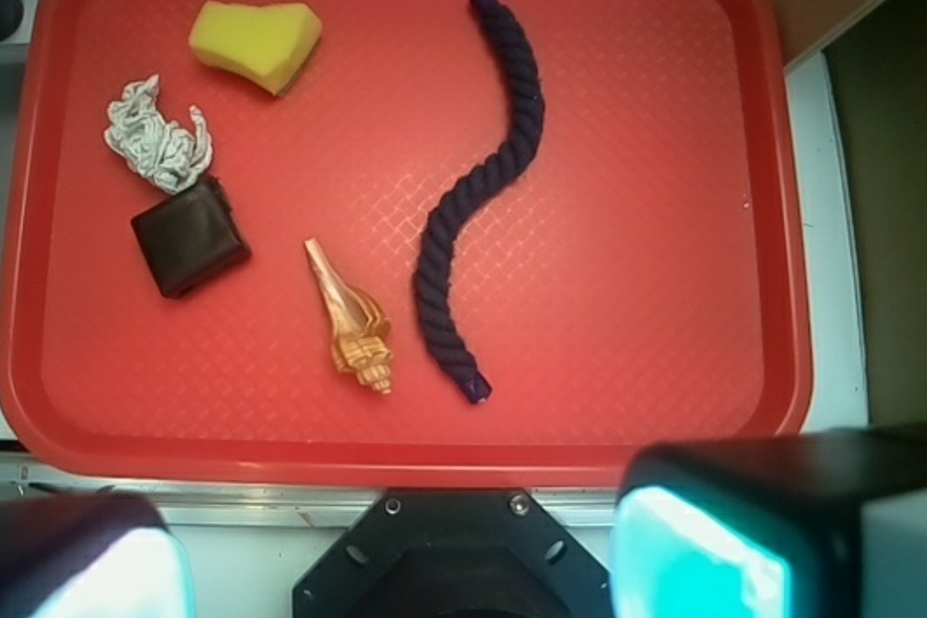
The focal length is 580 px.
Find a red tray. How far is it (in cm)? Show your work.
Position in the image: (398, 430)
Opposite edges: (9, 199), (796, 207)
Size in the image = √((796 − 9)² + (207 − 199)²) = 787 px
Real size ≈ 41.4 cm
Distance from the camera = focal length × real size ÷ size in the image = 580 × 41.4 ÷ 787 = 30.5 cm
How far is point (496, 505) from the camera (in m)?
0.269
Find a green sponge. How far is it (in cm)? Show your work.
Position in the image: (255, 44)
Opposite edges: (201, 10), (308, 58)
Size in the image = √((308 − 201)² + (58 − 10)²) = 117 px
Real size ≈ 5.8 cm
Distance from the camera = focal length × real size ÷ size in the image = 580 × 5.8 ÷ 117 = 28.8 cm
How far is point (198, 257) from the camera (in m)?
0.279
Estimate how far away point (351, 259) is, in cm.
29.8
